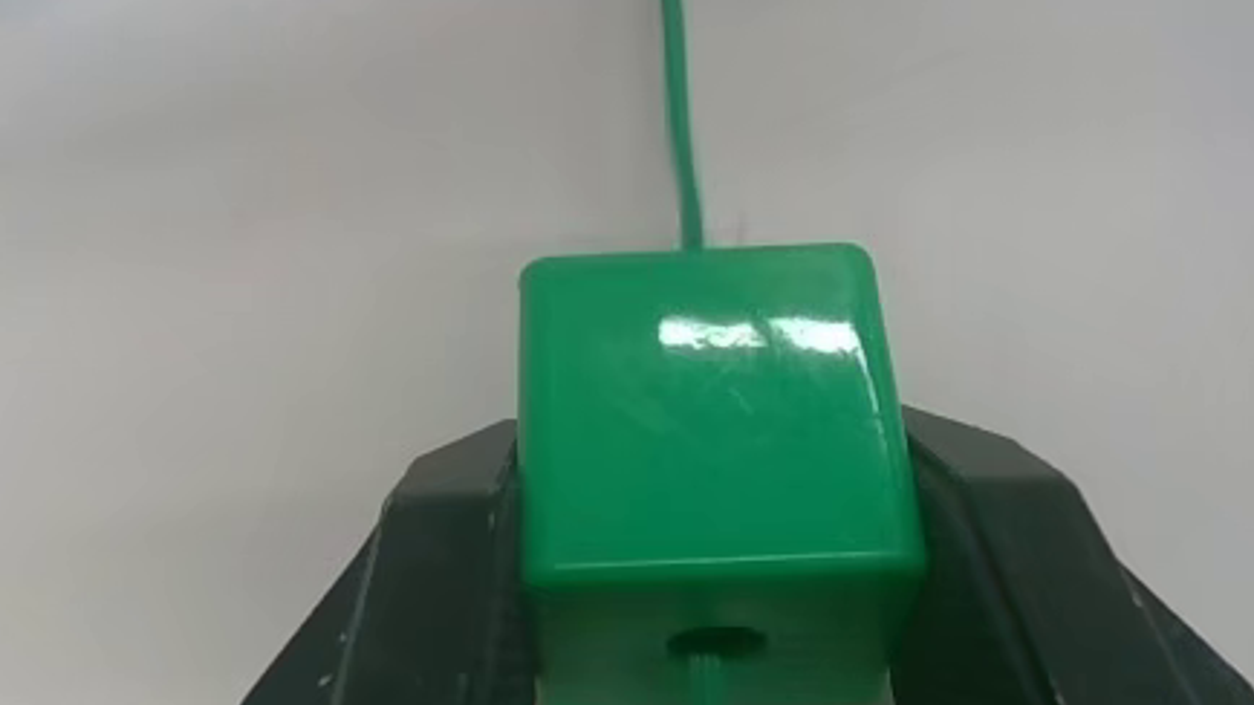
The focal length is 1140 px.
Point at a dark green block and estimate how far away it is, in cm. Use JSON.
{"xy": [712, 457], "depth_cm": 8.1}
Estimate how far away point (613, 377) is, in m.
0.09
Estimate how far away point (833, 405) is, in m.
0.08
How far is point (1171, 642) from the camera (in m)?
0.07
